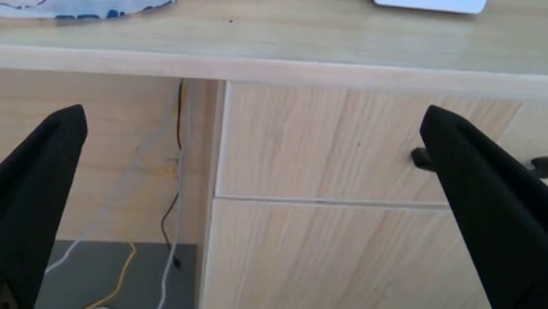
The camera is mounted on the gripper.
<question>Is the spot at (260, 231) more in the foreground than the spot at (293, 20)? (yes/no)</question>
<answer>No.</answer>
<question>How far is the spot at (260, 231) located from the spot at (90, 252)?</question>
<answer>Around 87.3 cm.</answer>
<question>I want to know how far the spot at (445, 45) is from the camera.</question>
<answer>Around 33.8 cm.</answer>
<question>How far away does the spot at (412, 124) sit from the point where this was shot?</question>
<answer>Around 35.0 cm.</answer>
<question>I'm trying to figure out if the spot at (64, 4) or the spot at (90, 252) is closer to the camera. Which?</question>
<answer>The spot at (64, 4).</answer>
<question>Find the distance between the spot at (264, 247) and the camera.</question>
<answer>Around 44.8 cm.</answer>
